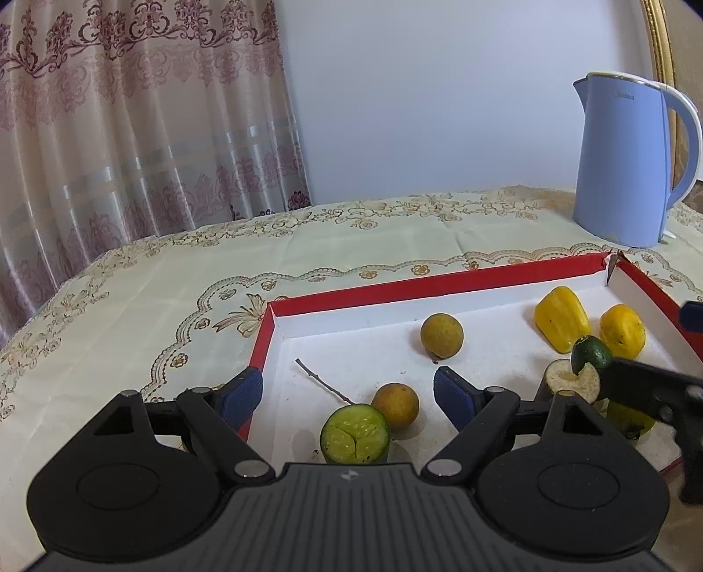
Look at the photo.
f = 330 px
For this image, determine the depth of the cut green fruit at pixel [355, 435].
About 14 cm
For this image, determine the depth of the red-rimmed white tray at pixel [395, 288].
About 24 cm
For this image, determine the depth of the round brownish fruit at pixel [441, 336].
About 20 cm
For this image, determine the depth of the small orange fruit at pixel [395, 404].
About 16 cm
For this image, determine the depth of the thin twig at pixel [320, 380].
About 21 cm
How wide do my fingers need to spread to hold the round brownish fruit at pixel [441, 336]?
About 3 cm
